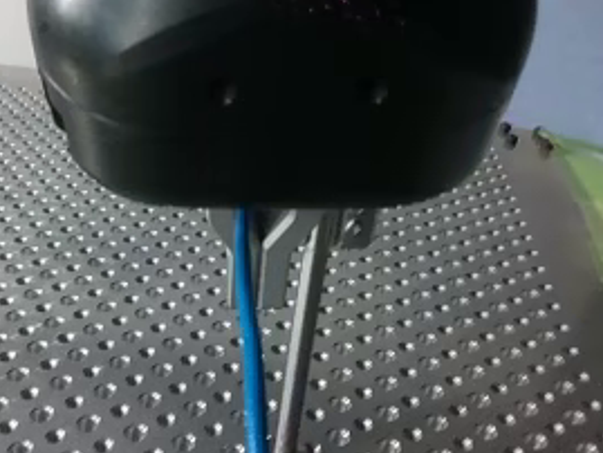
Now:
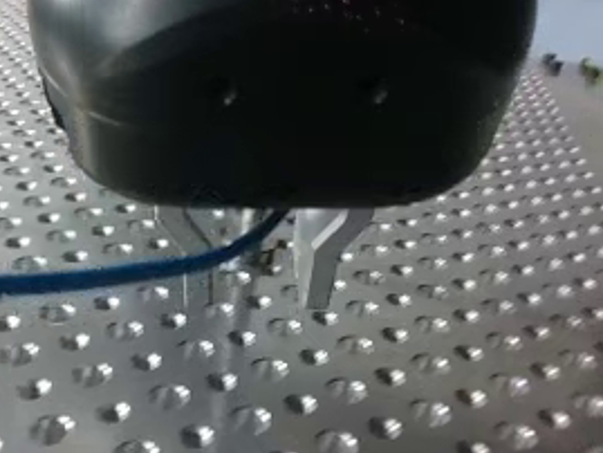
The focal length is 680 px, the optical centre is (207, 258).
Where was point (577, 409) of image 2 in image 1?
out of view
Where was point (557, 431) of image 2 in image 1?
out of view
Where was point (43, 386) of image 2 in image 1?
out of view
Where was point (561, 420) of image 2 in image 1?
out of view
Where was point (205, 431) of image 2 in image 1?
out of view
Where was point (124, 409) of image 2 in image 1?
out of view
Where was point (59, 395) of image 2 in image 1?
out of view
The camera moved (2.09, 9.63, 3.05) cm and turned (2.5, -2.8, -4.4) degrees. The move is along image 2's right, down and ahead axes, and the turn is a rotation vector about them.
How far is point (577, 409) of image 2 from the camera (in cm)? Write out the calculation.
In image 1: out of view, so can't triangulate
Depth ≈ 17.1 cm
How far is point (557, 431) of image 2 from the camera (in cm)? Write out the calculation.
In image 1: out of view, so can't triangulate
Depth ≈ 16.3 cm
